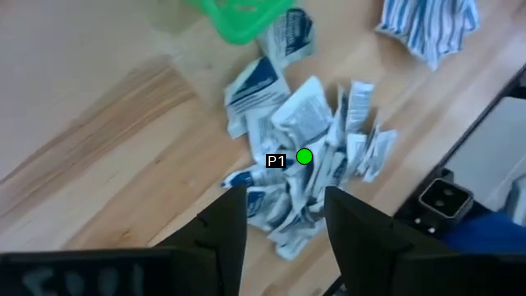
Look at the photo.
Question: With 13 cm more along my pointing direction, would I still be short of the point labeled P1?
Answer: No

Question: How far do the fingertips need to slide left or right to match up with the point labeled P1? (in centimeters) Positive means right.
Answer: 1.9

